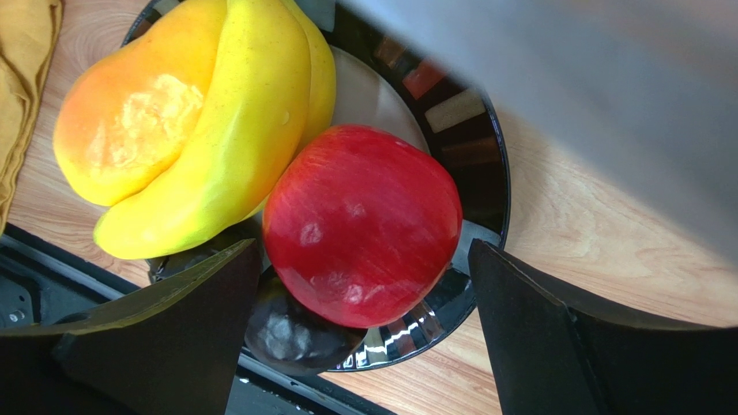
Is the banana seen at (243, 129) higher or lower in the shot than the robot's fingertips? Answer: higher
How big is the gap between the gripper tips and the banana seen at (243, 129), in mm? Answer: ~64 millimetres
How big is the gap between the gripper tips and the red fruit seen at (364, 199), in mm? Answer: ~31 millimetres
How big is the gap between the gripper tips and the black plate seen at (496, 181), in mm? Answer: ~64 millimetres
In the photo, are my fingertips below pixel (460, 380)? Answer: no
